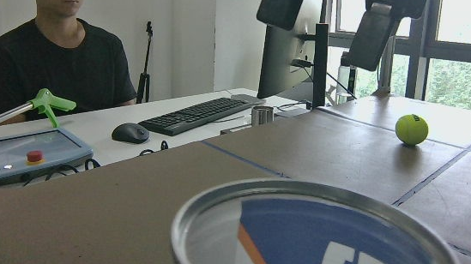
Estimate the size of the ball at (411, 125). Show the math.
True size ≈ 6.5 cm
Edges: (411, 114), (411, 145)
Size in the image = 145 − 114 = 31 px
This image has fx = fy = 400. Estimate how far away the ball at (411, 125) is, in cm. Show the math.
Depth = focal length × true size / size in the image = 400 × 6.5 / 31 = 83.9 cm
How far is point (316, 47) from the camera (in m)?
1.238
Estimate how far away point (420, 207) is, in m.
0.575
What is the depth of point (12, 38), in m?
1.259
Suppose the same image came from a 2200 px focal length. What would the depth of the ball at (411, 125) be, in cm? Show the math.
Depth = focal length × true size / size in the image = 2200 × 6.5 / 31 = 461.3 cm
